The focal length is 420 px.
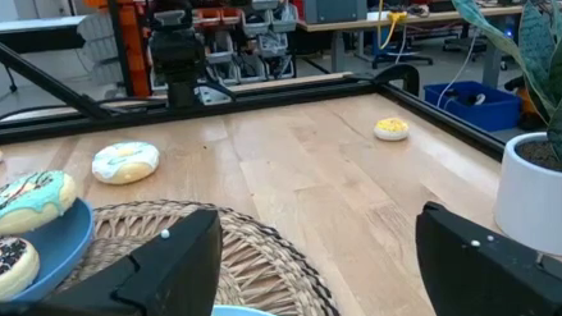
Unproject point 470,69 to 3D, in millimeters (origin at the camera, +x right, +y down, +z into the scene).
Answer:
(1577, -737, 3433)

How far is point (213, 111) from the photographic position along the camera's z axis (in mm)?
729

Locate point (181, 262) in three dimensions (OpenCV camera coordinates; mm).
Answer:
(-17, 18, 73)

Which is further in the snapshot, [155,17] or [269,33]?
[269,33]

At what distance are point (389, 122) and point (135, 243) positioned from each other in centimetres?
38.5

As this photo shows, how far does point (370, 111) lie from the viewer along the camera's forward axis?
70.0 centimetres

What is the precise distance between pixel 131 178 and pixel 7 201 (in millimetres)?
165

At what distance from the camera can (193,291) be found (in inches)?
3.17

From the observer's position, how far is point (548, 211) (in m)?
0.34

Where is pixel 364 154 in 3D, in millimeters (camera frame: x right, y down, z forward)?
(110, -5, 552)

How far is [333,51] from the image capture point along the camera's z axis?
258.1 centimetres

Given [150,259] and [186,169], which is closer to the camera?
[150,259]

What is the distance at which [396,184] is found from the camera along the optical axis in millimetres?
471

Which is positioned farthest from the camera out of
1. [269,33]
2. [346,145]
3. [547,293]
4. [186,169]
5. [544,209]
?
[269,33]

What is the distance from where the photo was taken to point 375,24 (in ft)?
7.39

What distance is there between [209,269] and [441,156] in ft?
1.61

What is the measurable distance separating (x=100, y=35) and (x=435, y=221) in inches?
110.20

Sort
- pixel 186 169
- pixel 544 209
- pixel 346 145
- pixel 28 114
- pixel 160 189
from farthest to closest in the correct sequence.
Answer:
pixel 28 114
pixel 346 145
pixel 186 169
pixel 160 189
pixel 544 209

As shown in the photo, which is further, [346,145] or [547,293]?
[346,145]

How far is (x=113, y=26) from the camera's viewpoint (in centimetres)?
237.7

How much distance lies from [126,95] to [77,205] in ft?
7.70

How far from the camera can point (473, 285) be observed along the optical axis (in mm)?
79

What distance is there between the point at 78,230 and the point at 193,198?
130 mm
